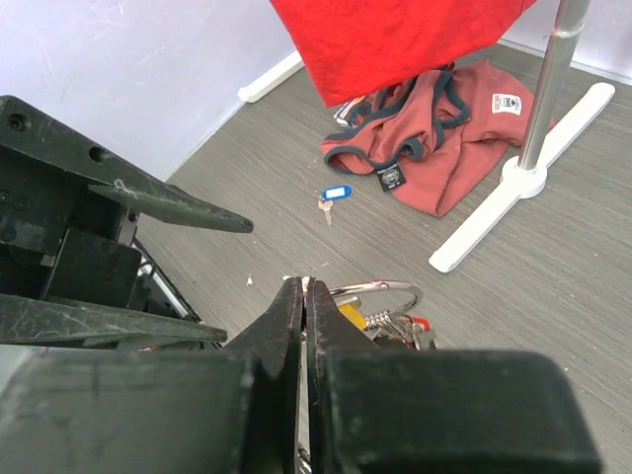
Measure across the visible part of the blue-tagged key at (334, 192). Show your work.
Physical size ≈ 4.6 cm
Opposite edges: (323, 195), (350, 190)
Size in the image = √((350 − 323)² + (195 − 190)²) = 27 px
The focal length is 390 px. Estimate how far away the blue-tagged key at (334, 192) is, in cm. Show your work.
Distance from the camera = focal length × physical size ÷ size in the image = 390 × 4.6 ÷ 27 = 66.4 cm
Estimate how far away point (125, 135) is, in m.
0.76
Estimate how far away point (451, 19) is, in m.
0.46
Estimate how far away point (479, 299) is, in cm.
51.0
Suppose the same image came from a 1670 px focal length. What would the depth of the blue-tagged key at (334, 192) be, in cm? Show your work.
Distance from the camera = focal length × physical size ÷ size in the image = 1670 × 4.6 ÷ 27 = 284.5 cm
